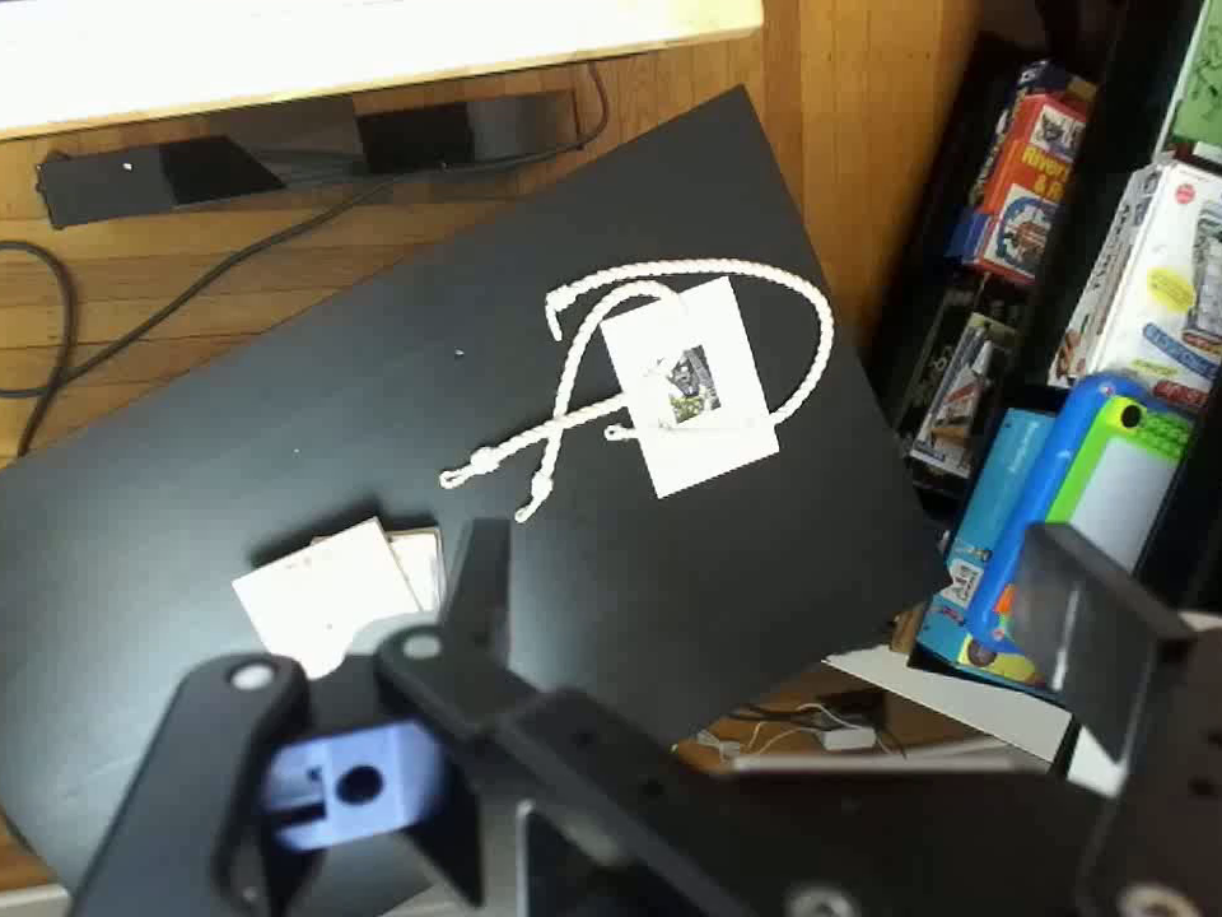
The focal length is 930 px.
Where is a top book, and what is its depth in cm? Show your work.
Position in the image: (329, 591)
Opposite edges: (260, 637), (400, 567)
Span in the image = √((400 - 260)² + (637 - 567)²) = 157 px
Physical span ≈ 13.8 cm
Distance from the camera = focal length · physical span / span in the image = 930 · 13.8 / 157 = 81.7 cm
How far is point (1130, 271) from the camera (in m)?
1.02
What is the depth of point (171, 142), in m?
1.06
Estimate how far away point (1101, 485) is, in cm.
103.5
